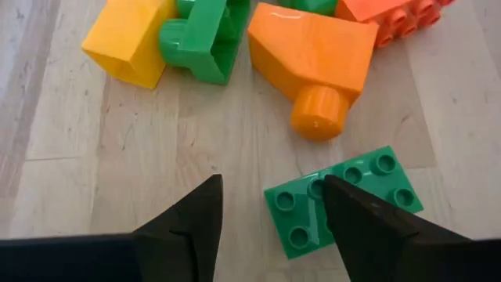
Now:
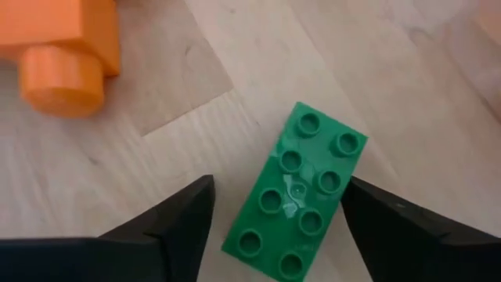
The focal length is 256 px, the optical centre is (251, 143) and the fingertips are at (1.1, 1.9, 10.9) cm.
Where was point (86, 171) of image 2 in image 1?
[293, 176]
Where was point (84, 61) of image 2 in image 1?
[343, 104]
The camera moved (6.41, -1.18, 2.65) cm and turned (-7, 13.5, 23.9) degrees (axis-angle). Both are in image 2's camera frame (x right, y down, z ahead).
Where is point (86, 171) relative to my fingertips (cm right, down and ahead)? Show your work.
In image 1: (293, 176)
Lens distortion: small
With the camera's turn undone = (293, 176) rotated by (7, -13.5, -23.9) degrees = (237, 138)
Shift in x = 237 - 86 = 151 px
Pixels from centre = 237 - 251 = -14 px
Depth = (focal length * move right - pixels from centre * move ahead) / shift = (256 * 6.41 - (-14) * 2.65) / 151 = (1640.96 - (-37.1)) / 151 = 1678.06 / 151 = 11.1 cm
Right of the camera = (x - centre x) * depth / focal length = (86 - 251) * 11.1 / 256 = -7.2 cm
Down from the camera = (y - centre y) * depth / focal length = (171 - 143) * 11.1 / 256 = 1.2 cm
From the fingertips = (right, down, depth) - fingertips = (-7.2, 1.2, 11.1) - (1.1, 1.9, 10.9) = (-8.3, -0.7, 0.2) cm
Is that point where the fingertips would close? no
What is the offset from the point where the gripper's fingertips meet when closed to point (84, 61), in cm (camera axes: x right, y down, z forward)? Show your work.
In image 1: (343, 104)
Lens distortion: small
With the camera's turn undone = (343, 104) rotated by (7, -13.5, -23.9) degrees = (253, 53)
Shift in x = 253 - 84 = 169 px
Pixels from centre = 253 - 251 = 2 px
Depth = (focal length * move right - pixels from centre * move ahead) / shift = (256 * 6.41 - 2 * 2.65) / 169 = (1640.96 - 5.3) / 169 = 1635.66 / 169 = 9.7 cm
Right of the camera = (x - centre x) * depth / focal length = (84 - 251) * 9.7 / 256 = -6.3 cm
Down from the camera = (y - centre y) * depth / focal length = (61 - 143) * 9.7 / 256 = -3.1 cm
From the fingertips = (right, down, depth) - fingertips = (-6.3, -3.1, 9.7) - (1.1, 1.9, 10.9) = (-7.4, -5.0, -1.2) cm
Is that point where the fingertips would close? no
